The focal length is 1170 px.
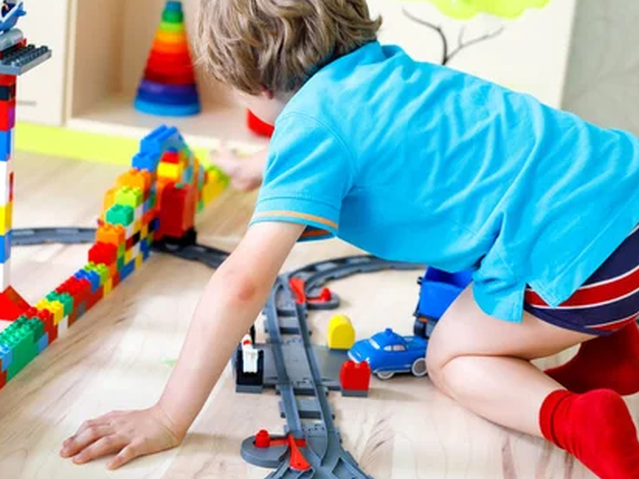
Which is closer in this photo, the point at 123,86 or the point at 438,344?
the point at 438,344

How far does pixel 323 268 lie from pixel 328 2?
0.57 metres

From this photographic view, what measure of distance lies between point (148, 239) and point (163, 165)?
0.35 feet

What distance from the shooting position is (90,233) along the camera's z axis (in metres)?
1.61

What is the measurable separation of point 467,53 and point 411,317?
1.83 feet

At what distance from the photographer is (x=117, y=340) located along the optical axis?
51.5 inches

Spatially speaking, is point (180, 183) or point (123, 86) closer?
point (180, 183)

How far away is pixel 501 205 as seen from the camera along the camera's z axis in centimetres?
109

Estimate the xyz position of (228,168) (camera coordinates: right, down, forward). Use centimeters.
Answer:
(-11, -9, 147)

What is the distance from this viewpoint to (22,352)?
1165mm

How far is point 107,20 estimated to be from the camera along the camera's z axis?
83.2 inches

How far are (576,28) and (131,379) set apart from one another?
1242mm

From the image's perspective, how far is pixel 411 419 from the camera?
3.93 feet

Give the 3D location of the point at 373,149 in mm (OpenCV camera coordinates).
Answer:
(48, -81, 1053)

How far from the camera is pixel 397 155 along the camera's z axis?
3.49 ft

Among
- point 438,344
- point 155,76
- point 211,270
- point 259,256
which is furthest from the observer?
point 155,76

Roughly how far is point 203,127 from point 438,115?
1.01 m

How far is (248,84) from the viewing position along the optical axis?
1.11 m

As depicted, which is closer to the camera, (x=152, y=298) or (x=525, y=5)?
(x=152, y=298)

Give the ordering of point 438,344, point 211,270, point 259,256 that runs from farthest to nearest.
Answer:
point 211,270 > point 438,344 > point 259,256

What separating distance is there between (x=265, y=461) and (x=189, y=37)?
132 cm

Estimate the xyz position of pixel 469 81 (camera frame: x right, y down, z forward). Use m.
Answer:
(0.14, -0.15, 1.13)

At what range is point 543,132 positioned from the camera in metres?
1.10
